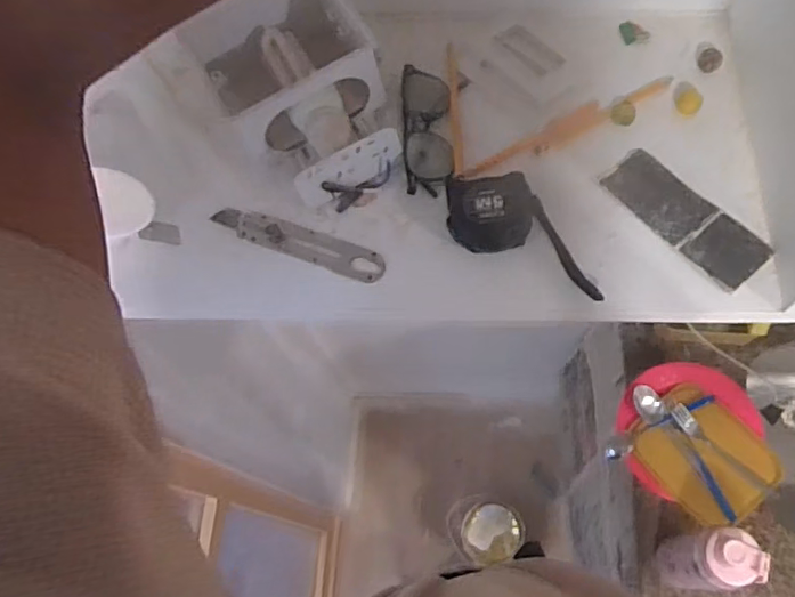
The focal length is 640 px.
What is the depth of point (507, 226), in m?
0.516
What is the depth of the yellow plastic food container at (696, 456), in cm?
97.8
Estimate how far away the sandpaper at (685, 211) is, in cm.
55.0
